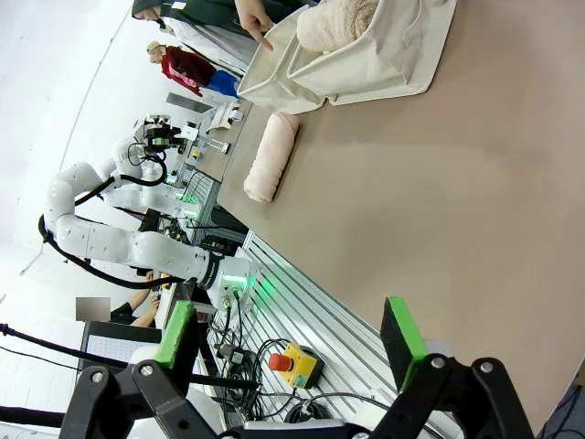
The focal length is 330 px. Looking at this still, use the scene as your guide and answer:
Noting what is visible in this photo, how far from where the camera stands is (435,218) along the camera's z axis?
371 millimetres

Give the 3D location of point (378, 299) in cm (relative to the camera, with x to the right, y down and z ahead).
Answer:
(11.0, 9.4, 40.9)

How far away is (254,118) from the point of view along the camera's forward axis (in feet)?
3.724

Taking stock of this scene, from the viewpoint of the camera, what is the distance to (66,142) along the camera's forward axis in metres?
3.898

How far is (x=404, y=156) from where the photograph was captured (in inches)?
17.49

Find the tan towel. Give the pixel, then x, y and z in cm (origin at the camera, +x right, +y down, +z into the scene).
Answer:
(338, 22), at (6.8, -30.4, 42.8)

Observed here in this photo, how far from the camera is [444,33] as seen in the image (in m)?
0.412

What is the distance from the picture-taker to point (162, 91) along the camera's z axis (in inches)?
172.25

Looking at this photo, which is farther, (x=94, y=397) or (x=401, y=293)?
(x=401, y=293)

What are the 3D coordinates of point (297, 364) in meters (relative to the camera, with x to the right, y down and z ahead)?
(0.010, 0.288, 0.652)

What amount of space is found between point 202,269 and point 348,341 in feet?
1.848

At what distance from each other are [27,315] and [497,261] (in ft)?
15.206

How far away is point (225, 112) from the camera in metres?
2.171

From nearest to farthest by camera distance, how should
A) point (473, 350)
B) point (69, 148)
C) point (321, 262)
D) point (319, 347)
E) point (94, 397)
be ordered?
point (94, 397) → point (473, 350) → point (321, 262) → point (319, 347) → point (69, 148)

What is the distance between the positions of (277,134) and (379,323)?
49.4 centimetres

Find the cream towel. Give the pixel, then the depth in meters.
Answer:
[271,158], 0.738 meters

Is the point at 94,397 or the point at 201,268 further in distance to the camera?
the point at 201,268

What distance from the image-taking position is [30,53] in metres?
3.335

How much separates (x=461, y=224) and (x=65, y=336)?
4.361 meters
